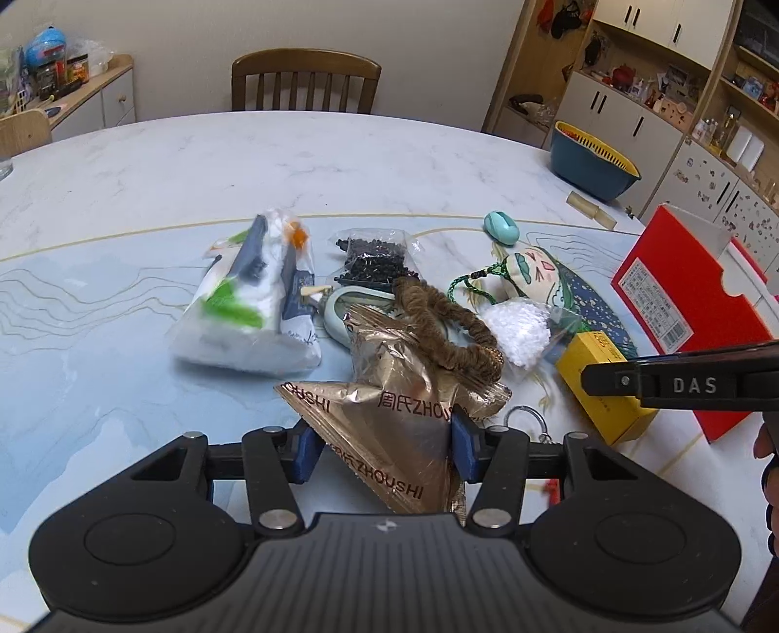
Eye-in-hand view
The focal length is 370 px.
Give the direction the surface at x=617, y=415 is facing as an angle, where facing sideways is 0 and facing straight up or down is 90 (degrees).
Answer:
1
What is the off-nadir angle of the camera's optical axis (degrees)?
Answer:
44
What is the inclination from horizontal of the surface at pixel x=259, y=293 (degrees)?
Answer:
27
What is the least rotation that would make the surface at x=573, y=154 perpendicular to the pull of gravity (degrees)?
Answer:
70
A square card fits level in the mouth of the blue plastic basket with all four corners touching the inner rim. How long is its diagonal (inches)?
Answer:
6.9
